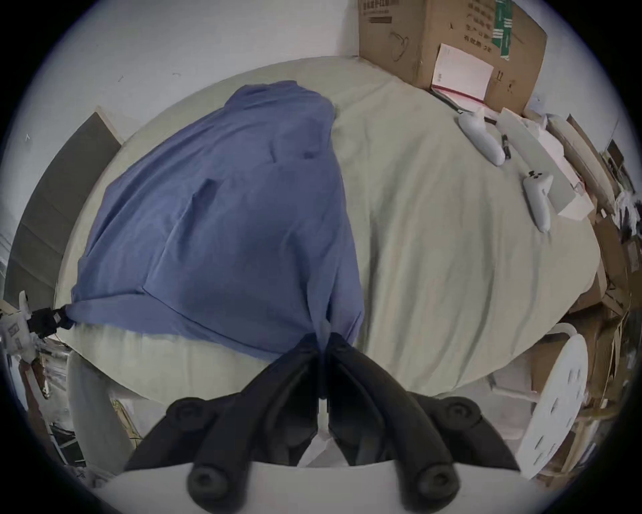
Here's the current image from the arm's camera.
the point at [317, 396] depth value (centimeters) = 8.2
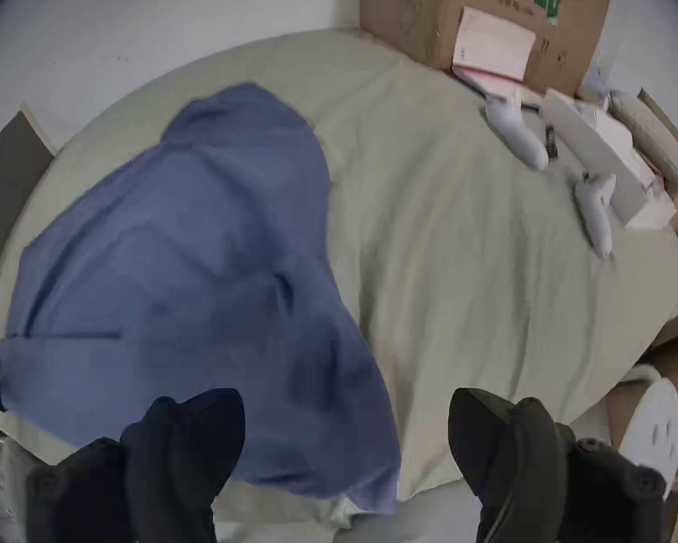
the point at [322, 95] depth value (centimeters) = 21.9
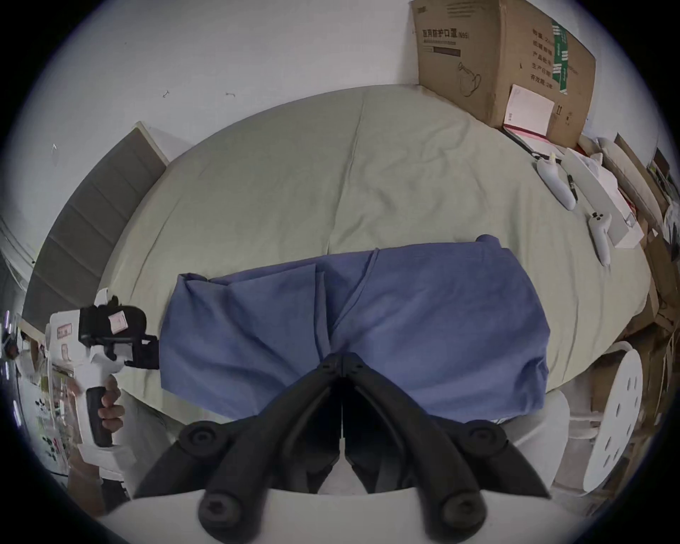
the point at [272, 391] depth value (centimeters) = 16.5
